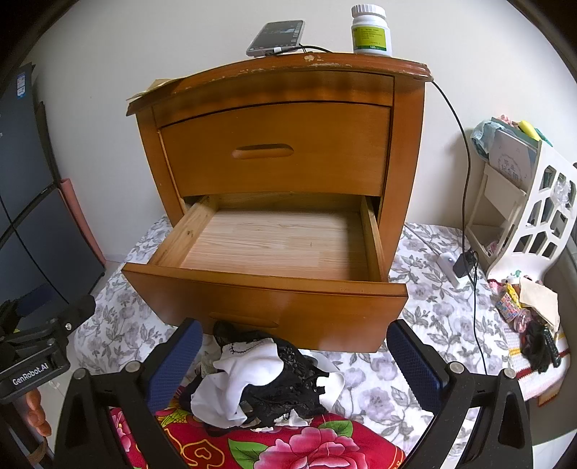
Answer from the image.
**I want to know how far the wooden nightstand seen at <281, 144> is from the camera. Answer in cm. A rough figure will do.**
30

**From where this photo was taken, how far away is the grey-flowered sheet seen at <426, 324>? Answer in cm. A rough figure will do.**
43

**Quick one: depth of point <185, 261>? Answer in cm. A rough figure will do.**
40

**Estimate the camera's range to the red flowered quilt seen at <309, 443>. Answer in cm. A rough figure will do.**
19

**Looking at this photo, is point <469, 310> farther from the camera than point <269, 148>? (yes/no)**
Yes.

